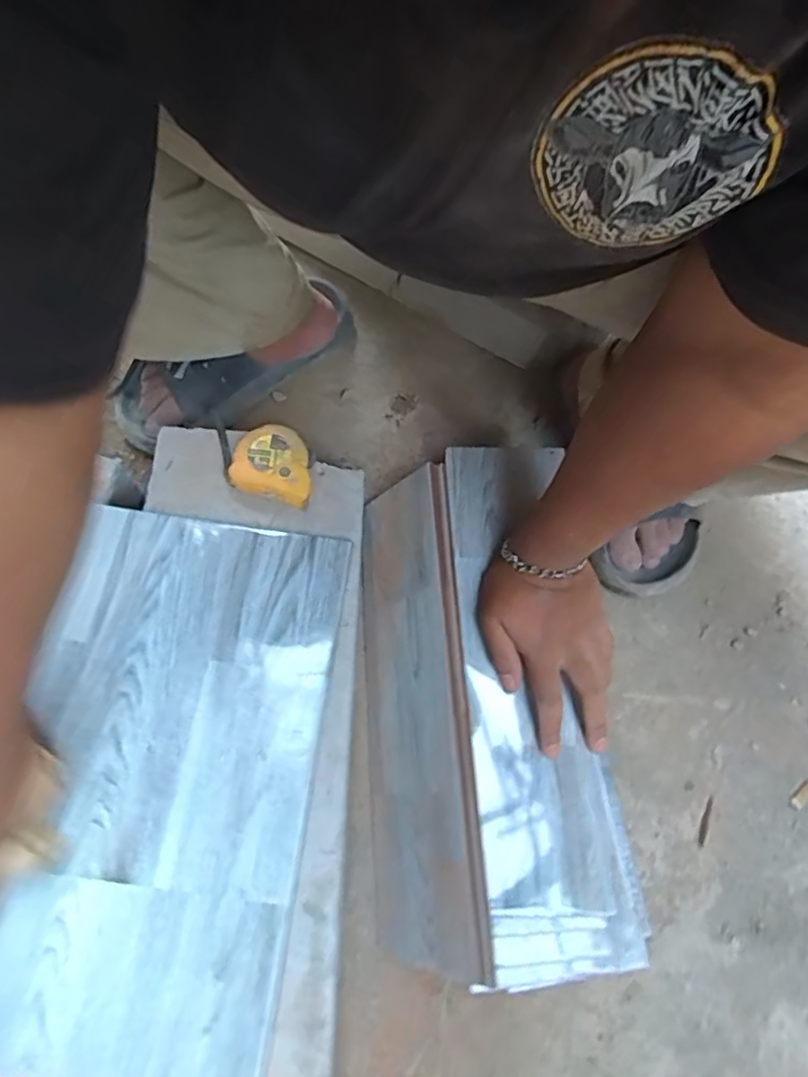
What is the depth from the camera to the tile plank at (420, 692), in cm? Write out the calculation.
Edges: (410, 473), (463, 987)
Actual size parallel to the image plane ≈ 44.2 cm
Size in pixels = √((463 − 410)² + (987 − 473)²) = 517 px
Focal length ≈ 600 px
Distance = focal length × actual size ÷ size in pixels = 600 × 44.2 ÷ 517 = 51.3 cm
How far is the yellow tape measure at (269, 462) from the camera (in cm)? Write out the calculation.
Edges: (226, 469), (310, 469)
Actual size parallel to the image plane ≈ 7.6 cm
Size in pixels = 310 − 226 = 84 px
Distance = focal length × actual size ÷ size in pixels = 600 × 7.6 ÷ 84 = 54.3 cm
